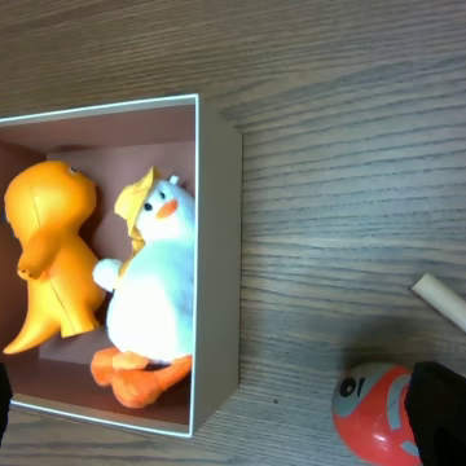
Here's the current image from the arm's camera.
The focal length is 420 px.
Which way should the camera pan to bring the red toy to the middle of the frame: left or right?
Right.
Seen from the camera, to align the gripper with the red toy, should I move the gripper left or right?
Right.
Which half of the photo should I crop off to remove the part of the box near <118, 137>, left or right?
Left.
